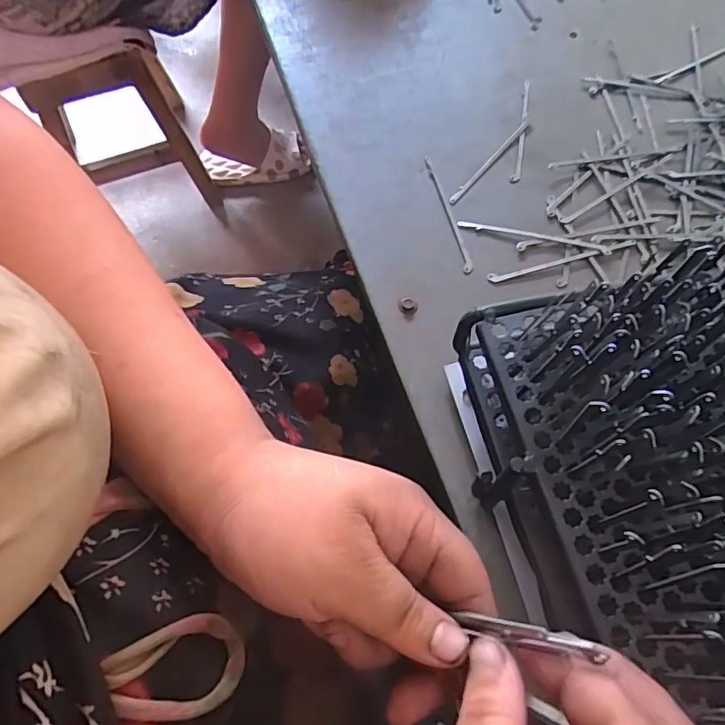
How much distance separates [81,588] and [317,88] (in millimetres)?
425

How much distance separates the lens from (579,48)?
1.618ft

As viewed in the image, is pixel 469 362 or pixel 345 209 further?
pixel 345 209

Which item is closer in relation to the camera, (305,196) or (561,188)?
(561,188)

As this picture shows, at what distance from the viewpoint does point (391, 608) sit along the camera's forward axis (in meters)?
0.188

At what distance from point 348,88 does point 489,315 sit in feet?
0.968

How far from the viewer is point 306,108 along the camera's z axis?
1.486ft

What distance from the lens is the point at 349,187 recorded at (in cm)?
42.8

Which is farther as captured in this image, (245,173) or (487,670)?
(245,173)

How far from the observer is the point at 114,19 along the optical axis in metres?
0.710

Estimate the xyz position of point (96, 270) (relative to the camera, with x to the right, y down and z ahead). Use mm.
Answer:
(-115, -40, 230)

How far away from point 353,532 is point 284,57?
442mm

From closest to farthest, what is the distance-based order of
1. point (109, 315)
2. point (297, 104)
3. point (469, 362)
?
point (109, 315) < point (469, 362) < point (297, 104)

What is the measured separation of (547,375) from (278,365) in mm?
211

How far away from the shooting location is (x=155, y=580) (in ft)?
0.686

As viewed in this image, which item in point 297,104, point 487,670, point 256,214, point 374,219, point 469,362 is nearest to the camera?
point 487,670

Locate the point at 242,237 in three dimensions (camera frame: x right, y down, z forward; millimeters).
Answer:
(-232, -242, 1029)

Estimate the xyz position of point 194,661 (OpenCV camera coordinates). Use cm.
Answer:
(-6.2, 11.1, 19.8)

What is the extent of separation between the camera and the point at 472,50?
0.481 m

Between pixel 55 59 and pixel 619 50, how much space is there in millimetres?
703

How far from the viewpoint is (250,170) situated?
1.034 metres

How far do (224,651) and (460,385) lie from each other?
0.198m

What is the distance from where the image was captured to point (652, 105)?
463 millimetres
